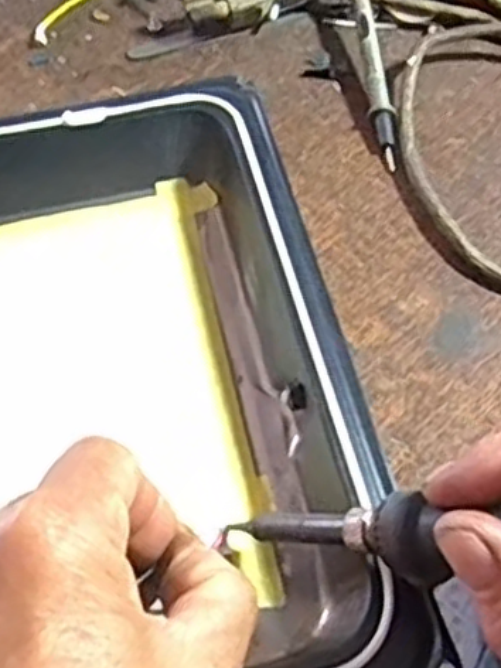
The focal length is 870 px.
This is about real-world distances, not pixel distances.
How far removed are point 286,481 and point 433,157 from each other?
0.570 ft

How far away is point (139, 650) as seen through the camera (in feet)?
0.695

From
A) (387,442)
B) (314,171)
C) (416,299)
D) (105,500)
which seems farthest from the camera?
(314,171)

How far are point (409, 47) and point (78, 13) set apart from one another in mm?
181

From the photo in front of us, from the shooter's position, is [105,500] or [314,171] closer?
[105,500]

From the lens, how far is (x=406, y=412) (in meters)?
0.327

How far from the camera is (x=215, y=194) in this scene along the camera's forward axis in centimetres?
38.1

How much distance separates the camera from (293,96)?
42.1 cm

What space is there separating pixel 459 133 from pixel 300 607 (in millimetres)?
229

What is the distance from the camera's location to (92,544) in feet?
0.694

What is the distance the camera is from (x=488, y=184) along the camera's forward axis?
38.4 centimetres

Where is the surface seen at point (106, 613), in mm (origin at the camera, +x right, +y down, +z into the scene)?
(-32, 63, 208)

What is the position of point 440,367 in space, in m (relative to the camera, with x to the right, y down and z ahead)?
(0.074, 0.012, 0.337)

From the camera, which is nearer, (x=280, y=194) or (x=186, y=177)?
(x=280, y=194)

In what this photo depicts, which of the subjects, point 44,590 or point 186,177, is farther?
point 186,177

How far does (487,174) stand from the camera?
38.7 centimetres

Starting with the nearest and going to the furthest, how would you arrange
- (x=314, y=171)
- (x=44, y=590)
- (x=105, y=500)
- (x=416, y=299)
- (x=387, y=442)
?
(x=44, y=590)
(x=105, y=500)
(x=387, y=442)
(x=416, y=299)
(x=314, y=171)

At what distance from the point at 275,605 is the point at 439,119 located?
23.7 centimetres

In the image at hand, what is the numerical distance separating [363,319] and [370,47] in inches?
5.85

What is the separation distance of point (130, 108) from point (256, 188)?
2.93 inches

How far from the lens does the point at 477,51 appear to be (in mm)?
431

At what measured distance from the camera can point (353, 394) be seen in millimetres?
295

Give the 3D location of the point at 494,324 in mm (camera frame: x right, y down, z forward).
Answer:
(98, -4, 345)
